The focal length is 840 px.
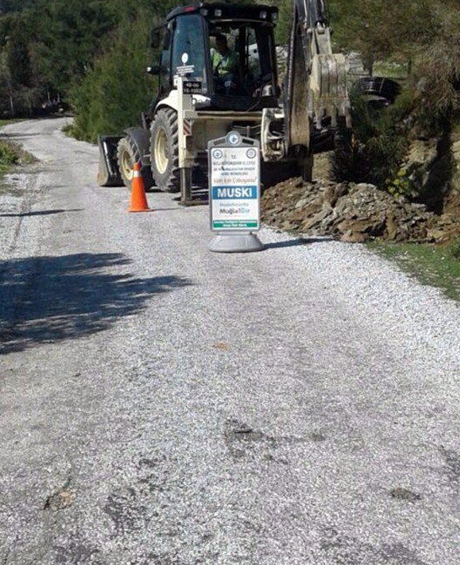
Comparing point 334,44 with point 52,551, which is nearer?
point 52,551

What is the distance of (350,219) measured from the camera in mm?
11461

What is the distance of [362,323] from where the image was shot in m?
7.14

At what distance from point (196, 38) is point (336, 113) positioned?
3.85 m

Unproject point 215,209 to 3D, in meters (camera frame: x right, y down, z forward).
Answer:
(-0.18, -0.91, 10.37)

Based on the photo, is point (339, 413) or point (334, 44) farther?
point (334, 44)

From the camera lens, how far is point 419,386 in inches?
221

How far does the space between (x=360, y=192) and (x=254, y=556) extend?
896 cm

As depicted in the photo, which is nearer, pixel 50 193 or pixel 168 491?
pixel 168 491

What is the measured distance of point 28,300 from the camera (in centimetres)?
830

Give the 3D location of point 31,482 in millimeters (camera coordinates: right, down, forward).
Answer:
(-1029, 1034, 4490)

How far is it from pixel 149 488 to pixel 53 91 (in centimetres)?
7863

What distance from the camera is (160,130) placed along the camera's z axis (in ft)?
50.3

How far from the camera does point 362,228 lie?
36.6ft

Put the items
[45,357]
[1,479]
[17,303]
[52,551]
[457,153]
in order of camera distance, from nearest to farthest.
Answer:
[52,551]
[1,479]
[45,357]
[17,303]
[457,153]

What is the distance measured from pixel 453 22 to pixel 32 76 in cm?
6807

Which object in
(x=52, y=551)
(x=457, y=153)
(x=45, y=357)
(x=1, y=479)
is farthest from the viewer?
(x=457, y=153)

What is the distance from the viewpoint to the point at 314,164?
15722 mm

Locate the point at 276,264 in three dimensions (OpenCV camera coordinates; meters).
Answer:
(0.54, -0.20, 9.57)

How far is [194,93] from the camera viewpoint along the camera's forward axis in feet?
45.9

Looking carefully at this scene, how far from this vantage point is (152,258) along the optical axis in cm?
1010

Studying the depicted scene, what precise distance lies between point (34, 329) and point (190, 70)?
8071mm

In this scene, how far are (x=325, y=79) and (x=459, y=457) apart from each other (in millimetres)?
7629
